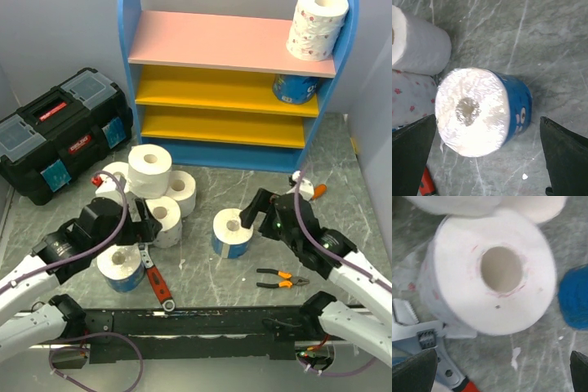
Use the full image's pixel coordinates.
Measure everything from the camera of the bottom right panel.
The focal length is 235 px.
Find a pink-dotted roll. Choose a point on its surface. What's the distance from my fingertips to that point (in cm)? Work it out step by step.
Where the fingertips would meet: at (502, 355), depth ≈ 14.9 cm
Pink-dotted roll: at (491, 272), depth ≈ 19.6 cm
Forward = object depth - fingertip depth = 19.6 - 14.9 = 4.7 cm
Right of the fingertips ≈ -1.1 cm
Down from the fingertips ≈ -6.4 cm
Straight-line distance = √(forward² + right² + down²) = √(4.7² + (-1.1)² + (-6.4)²) = 8.0 cm
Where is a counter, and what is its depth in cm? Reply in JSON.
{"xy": [543, 359], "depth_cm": 35.2}
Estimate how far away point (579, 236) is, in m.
0.385
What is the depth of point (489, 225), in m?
0.190
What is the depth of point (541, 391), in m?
0.350
